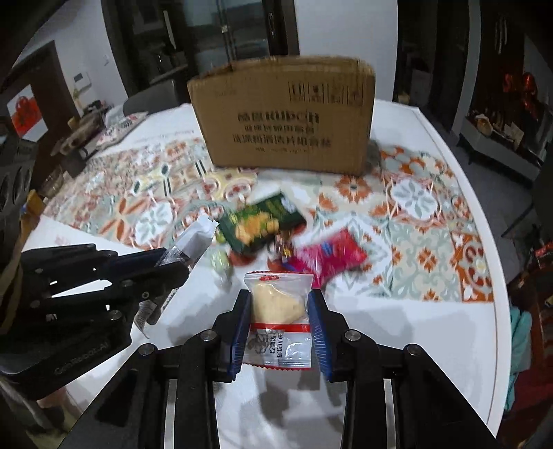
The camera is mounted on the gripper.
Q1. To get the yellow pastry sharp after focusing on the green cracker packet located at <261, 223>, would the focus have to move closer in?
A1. Yes.

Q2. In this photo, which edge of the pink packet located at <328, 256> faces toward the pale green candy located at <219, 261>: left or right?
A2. Left.

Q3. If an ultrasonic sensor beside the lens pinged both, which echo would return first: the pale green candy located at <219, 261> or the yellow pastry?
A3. The yellow pastry.

